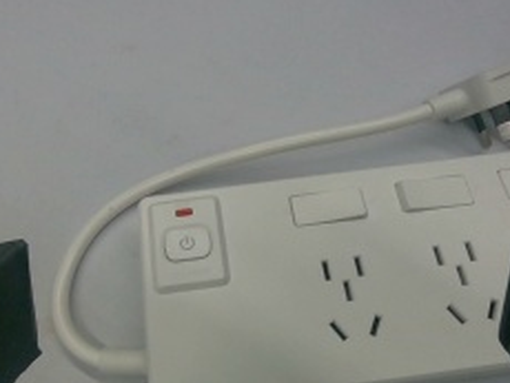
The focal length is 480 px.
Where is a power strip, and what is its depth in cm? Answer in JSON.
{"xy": [324, 277], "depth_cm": 18.2}
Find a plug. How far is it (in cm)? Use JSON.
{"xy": [477, 100], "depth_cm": 21.1}
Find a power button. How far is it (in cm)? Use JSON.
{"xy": [187, 242], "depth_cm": 18.8}
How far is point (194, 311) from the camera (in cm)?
18.0
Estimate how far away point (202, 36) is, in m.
0.270
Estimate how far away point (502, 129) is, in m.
0.216
